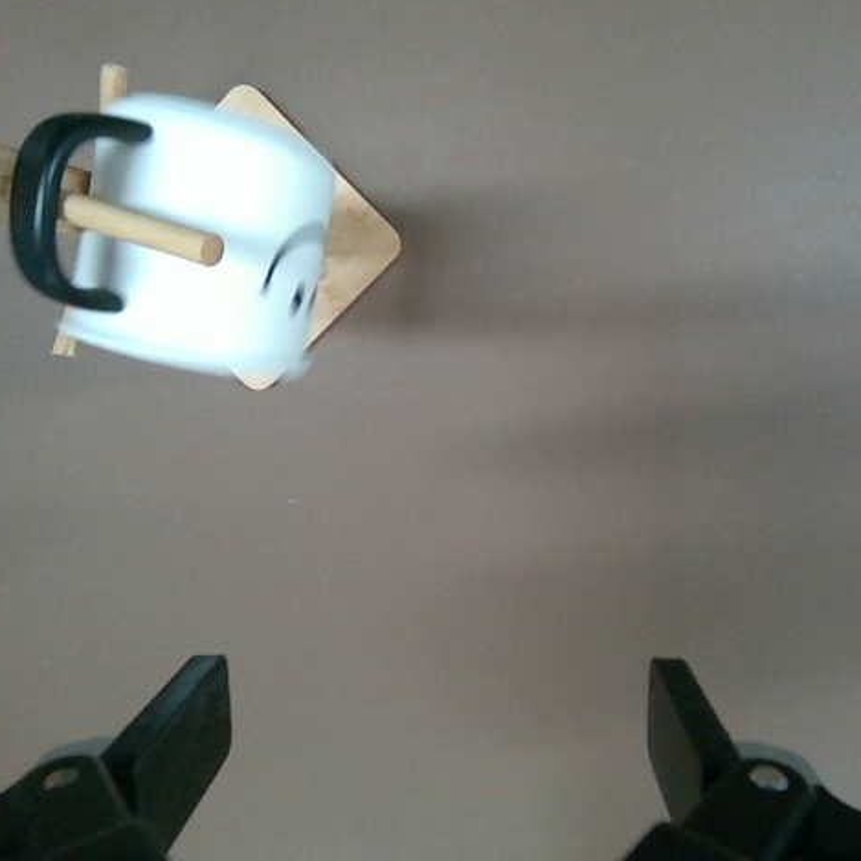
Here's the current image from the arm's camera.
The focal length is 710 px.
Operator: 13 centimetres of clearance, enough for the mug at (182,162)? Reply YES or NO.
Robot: YES.
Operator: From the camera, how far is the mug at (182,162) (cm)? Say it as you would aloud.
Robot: Twenty-three centimetres.
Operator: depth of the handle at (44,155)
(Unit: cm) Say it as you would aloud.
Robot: Twenty-one centimetres.
